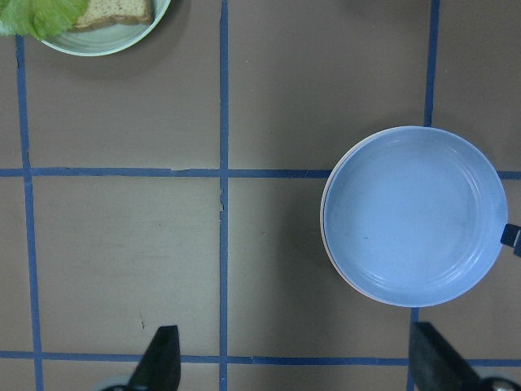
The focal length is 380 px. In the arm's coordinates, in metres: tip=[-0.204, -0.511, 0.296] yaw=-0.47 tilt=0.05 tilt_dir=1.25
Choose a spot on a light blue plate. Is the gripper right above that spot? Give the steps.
Light blue plate: pixel (413, 211)
Going straight down, the gripper lands at: (276, 226)
Offset right in the image ≈ 0.164 m
Offset up in the image ≈ 0.016 m
Image right, in the arm's axes = (cos(yaw), sin(yaw)) = (cos(-0.47), sin(-0.47)) = (0.892, -0.453)
Image up, in the arm's axes = (-sin(yaw), cos(yaw)) = (0.453, 0.892)
Move = offset right × image right + offset up × image up = 0.164 × (0.892, -0.453) + 0.016 × (0.453, 0.892) = (0.154, -0.060) m
Goal = tip + move = (-0.204, -0.511) + (0.154, -0.060) = (-0.050, -0.571) m
Length of the move = √(0.154² + (-0.060)²) = 0.165 m
Lined up (within 0.02 m)? 0.165 ≥ 0.02, so no
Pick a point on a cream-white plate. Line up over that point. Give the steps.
Cream-white plate: pixel (106, 41)
Going straight down, the gripper lands at: (276, 226)
Offset right in the image ≈ -0.192 m
Offset up in the image ≈ 0.222 m
Image right, in the arm's axes = (cos(yaw), sin(yaw)) = (cos(-0.47), sin(-0.47)) = (0.892, -0.453)
Image up, in the arm's axes = (-sin(yaw), cos(yaw)) = (0.453, 0.892)
Move = offset right × image right + offset up × image up = -0.192 × (0.892, -0.453) + 0.222 × (0.453, 0.892) = (-0.071, 0.285) m
Goal = tip + move = (-0.204, -0.511) + (-0.071, 0.285) = (-0.275, -0.226) m
Length of the move = √((-0.071)² + 0.285²) = 0.294 m
Lined up already (within 0.02 m)? 0.294 ≥ 0.02, so no
